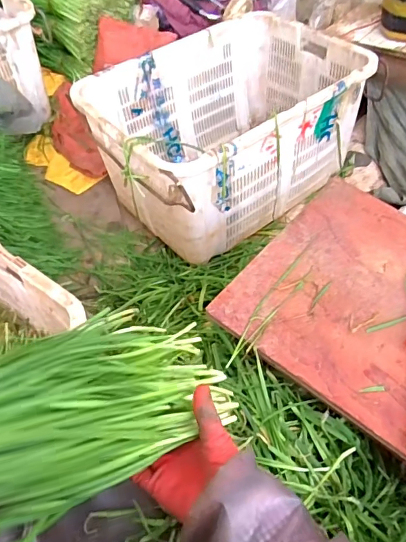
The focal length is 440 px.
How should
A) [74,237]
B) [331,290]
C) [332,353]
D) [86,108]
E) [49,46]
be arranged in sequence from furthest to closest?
[49,46] > [74,237] > [86,108] > [331,290] > [332,353]

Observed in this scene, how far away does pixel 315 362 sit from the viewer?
1.983 feet

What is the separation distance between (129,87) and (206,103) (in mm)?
315

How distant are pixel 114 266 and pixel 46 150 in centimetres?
56.1

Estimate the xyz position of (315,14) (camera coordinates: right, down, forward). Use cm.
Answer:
(39.4, -89.0, 155.1)

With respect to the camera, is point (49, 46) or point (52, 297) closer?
point (52, 297)

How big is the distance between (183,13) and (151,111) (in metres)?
0.548

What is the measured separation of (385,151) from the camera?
138.4cm

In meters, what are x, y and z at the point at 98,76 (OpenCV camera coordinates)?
(-0.257, -0.482, 1.147)

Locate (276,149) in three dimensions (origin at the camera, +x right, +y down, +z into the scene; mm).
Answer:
(172, -281, 1034)

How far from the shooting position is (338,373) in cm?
59.3

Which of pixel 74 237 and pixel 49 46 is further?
pixel 49 46

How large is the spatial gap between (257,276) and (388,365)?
0.762 ft

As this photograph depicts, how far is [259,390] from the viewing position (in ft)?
1.971

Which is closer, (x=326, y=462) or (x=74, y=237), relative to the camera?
(x=326, y=462)

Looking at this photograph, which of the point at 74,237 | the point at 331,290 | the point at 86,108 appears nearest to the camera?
the point at 331,290

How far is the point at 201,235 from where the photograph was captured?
107.7cm

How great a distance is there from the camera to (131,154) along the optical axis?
0.959 metres

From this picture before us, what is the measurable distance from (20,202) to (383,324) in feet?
2.949

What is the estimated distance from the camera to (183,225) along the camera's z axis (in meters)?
1.020

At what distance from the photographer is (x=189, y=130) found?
1466 mm

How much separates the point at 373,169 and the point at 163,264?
722 millimetres

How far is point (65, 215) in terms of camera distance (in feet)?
4.387
